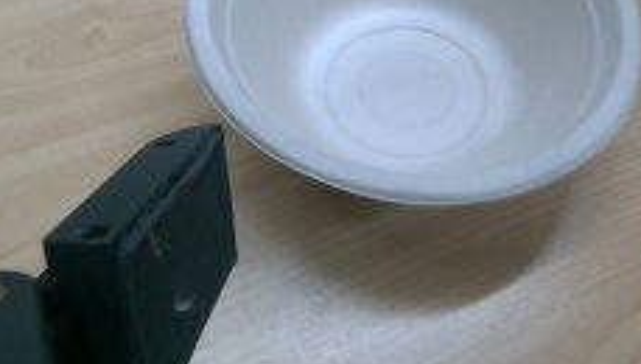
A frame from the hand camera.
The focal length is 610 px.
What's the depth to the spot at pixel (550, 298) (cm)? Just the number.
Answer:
17.4
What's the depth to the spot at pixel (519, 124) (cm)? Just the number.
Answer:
19.4
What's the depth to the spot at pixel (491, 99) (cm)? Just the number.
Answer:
20.7
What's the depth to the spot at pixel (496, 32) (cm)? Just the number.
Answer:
21.5
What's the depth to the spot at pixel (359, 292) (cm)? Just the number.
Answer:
17.8
